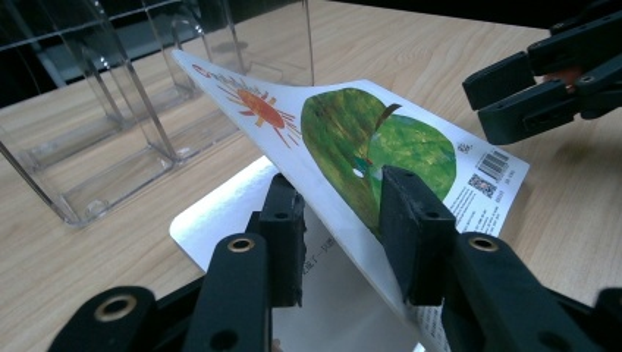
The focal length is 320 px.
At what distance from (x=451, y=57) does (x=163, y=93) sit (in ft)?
1.08

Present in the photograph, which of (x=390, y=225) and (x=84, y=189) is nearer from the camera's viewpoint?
(x=390, y=225)

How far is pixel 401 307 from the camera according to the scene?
8.4 cm

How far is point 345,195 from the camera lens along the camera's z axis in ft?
0.38

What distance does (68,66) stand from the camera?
4.787 ft

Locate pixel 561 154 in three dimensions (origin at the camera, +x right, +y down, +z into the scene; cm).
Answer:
(18.1, -1.6, 22.8)

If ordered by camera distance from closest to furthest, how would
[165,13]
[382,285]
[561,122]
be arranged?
[382,285] < [561,122] < [165,13]

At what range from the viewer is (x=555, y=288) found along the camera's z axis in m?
0.16

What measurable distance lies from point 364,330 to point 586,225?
0.511ft

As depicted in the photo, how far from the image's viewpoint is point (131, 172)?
255 millimetres

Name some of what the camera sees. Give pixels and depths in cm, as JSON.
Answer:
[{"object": "picture book", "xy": [367, 140], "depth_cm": 17.3}]

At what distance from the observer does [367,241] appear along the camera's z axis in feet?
0.33

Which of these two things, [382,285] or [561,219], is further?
[561,219]

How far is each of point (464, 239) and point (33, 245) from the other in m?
0.26

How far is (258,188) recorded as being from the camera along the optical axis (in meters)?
0.21

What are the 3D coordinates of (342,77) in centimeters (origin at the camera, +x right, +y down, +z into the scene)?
(3.5, -11.0, 35.3)

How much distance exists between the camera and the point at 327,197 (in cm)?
10.4

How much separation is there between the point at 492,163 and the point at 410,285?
152 mm
